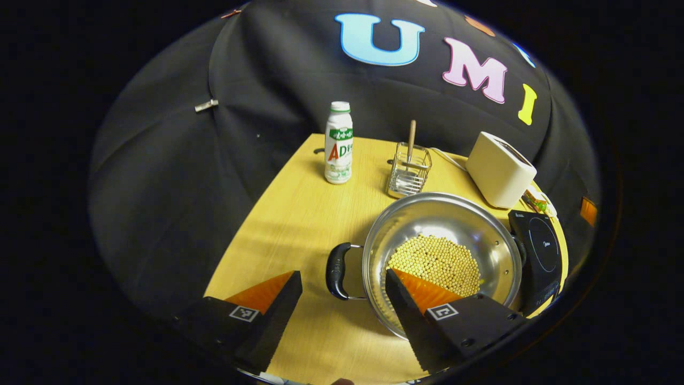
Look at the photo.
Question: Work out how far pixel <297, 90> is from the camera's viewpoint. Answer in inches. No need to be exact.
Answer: 20 in.

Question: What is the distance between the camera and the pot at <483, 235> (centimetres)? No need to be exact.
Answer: Approximately 23 cm.

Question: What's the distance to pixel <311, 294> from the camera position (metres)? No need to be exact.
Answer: It's roughly 0.20 m from the lens.

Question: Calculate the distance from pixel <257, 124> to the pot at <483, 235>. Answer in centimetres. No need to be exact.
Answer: Best guess: 82 cm.

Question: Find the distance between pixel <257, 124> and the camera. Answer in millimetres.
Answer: 582 mm from the camera.

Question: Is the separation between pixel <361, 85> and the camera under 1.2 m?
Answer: yes

